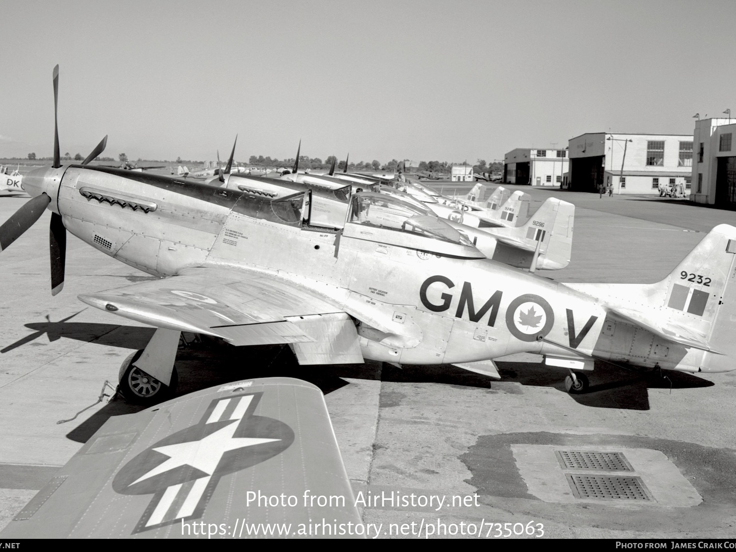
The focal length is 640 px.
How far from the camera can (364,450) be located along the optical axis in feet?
20.2

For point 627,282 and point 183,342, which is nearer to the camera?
point 183,342

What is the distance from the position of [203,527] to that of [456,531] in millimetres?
2650

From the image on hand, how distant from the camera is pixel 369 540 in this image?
8.26ft

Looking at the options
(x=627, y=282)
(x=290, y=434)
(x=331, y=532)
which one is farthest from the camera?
(x=627, y=282)

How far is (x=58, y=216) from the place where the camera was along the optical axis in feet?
30.7

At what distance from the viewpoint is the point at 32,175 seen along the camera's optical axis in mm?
9505

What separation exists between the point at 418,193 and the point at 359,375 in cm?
1534

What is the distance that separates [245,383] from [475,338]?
13.5 ft

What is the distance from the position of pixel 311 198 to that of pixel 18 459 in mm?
4341

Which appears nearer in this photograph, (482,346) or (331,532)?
(331,532)

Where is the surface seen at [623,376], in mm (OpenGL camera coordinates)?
(3481, -1363, -8787)

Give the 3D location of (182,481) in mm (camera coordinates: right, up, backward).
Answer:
(-847, -937, -2927)

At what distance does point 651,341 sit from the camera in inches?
294

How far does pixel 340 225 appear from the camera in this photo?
8.12 metres

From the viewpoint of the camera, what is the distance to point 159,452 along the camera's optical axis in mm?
3232

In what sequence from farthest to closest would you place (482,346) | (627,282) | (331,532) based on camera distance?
1. (627,282)
2. (482,346)
3. (331,532)

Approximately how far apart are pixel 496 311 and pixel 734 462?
9.17 ft

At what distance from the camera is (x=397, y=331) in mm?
7702

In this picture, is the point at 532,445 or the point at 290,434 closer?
the point at 290,434

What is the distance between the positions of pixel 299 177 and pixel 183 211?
11.1m

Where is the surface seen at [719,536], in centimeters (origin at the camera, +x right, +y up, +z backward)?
(257, -191, -473)

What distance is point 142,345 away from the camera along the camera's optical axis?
9597mm
